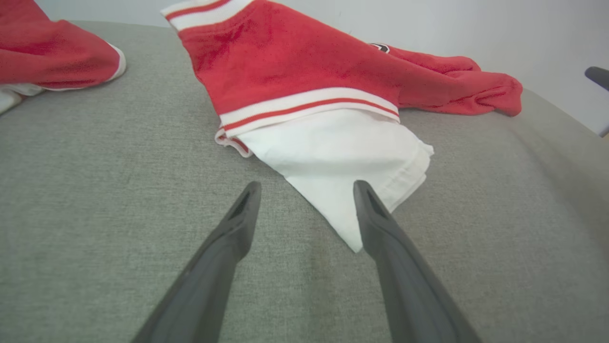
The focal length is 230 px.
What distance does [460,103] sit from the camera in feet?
0.948

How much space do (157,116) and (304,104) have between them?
12.0 centimetres

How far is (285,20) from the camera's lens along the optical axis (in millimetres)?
154

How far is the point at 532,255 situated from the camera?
17.7 cm

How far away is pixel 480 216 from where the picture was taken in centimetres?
18.9

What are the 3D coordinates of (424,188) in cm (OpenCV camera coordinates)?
(10.1, 0.5, 19.4)

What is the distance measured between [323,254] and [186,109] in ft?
0.537

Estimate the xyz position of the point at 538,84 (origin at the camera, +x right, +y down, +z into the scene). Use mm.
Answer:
(748, -318, 701)

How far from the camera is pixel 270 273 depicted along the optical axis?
5.26 inches

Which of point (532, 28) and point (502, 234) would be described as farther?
point (532, 28)

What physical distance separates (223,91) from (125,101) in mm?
101

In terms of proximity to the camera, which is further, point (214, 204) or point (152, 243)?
point (214, 204)

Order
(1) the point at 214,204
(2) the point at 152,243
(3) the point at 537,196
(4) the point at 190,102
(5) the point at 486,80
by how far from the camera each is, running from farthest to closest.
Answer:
(5) the point at 486,80, (3) the point at 537,196, (4) the point at 190,102, (1) the point at 214,204, (2) the point at 152,243

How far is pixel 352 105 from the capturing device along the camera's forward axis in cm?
17.9

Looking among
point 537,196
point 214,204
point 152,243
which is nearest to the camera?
point 152,243

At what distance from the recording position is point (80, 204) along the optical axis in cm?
13.2

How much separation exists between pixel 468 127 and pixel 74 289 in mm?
378

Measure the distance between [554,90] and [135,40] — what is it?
1145 millimetres

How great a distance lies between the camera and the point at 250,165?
172mm

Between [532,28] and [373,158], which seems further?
[532,28]

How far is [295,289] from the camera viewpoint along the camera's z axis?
0.132 metres

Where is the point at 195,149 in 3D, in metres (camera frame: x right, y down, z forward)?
(-0.082, -0.025, 0.170)

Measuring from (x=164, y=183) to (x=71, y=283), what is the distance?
0.230ft
